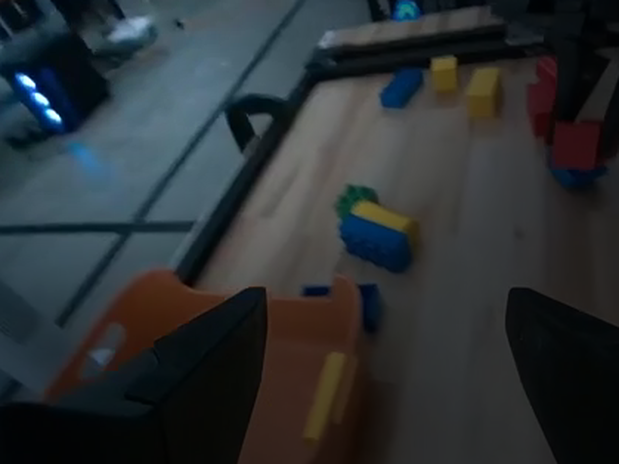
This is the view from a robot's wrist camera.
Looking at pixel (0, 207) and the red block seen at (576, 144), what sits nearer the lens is the red block seen at (576, 144).
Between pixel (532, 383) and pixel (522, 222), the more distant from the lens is pixel (522, 222).
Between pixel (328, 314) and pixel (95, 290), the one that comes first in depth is pixel (328, 314).
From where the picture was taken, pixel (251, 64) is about 3.191m away.
